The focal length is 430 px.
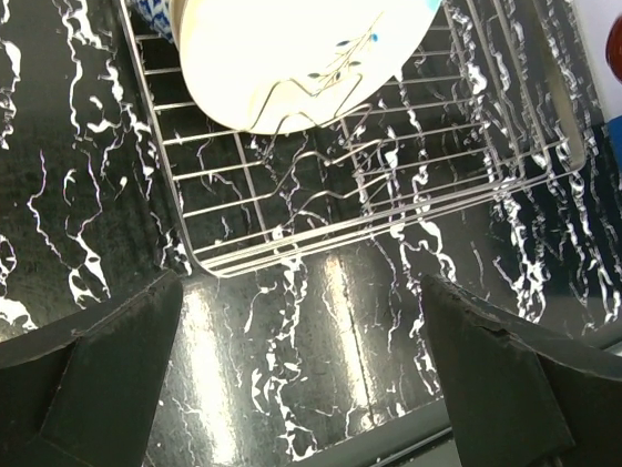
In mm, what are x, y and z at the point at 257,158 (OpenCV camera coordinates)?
(-49, -70, 397)

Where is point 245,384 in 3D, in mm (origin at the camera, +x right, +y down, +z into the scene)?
(-54, 125, 360)

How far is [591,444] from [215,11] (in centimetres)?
27.8

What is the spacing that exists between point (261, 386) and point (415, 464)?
0.18 meters

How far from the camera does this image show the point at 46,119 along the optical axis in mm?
326

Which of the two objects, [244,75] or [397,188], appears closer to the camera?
[244,75]

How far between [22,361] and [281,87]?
0.31m

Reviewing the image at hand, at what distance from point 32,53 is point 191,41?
0.15 m

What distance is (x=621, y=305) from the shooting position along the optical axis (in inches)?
23.58

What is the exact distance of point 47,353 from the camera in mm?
75

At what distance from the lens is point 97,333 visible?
0.09 m

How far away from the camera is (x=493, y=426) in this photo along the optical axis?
9.4 centimetres

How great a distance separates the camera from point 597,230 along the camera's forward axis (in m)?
0.60

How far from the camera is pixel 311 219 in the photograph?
0.41 metres

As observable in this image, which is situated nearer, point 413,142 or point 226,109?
point 226,109

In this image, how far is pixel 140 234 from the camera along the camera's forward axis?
0.34 metres

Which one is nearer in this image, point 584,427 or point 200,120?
point 584,427

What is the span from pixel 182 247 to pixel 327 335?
15.3 cm

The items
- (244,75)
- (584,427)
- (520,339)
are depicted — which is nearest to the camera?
(584,427)

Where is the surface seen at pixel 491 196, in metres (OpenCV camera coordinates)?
(0.218, -0.044, 0.520)

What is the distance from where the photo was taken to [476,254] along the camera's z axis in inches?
19.51

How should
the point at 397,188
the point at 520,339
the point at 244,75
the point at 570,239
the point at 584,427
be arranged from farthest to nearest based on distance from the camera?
the point at 570,239
the point at 397,188
the point at 244,75
the point at 520,339
the point at 584,427

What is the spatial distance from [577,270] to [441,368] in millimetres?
540
